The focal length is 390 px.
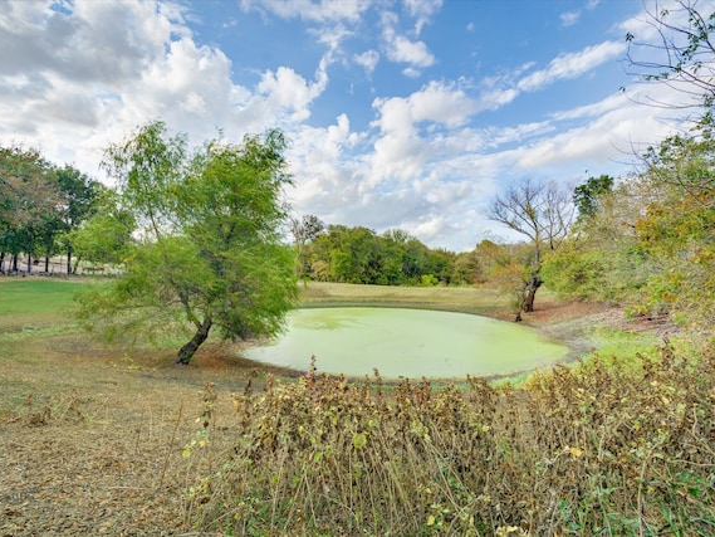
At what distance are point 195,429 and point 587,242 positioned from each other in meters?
21.4

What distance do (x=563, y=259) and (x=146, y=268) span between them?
20.4m

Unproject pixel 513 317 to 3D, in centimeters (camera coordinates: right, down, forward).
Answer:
(983, 308, 2413)

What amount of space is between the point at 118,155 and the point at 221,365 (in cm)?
636

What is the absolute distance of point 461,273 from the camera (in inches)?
2088

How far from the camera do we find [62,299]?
20393 millimetres

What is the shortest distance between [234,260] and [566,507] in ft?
31.9

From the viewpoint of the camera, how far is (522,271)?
78.1ft

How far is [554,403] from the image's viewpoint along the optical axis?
315 centimetres

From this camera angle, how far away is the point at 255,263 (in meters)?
10.6

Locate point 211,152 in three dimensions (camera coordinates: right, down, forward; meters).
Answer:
(-4.34, -3.46, 11.89)

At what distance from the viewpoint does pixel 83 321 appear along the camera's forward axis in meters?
10.5

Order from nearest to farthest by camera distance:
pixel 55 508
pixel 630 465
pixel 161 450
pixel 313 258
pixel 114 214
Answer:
1. pixel 630 465
2. pixel 55 508
3. pixel 161 450
4. pixel 114 214
5. pixel 313 258

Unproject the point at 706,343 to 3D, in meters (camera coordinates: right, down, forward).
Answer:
(4.88, 1.05, 5.23)

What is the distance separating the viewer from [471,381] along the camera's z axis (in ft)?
11.1

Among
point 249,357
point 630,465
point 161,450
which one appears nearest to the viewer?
point 630,465

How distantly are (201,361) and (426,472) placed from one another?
35.5 ft

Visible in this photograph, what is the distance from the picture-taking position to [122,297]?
10.2m

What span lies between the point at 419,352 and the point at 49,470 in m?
12.3

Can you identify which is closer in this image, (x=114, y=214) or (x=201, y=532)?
(x=201, y=532)

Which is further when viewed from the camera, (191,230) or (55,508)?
(191,230)

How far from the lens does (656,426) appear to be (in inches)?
94.5

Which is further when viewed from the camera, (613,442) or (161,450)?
(161,450)
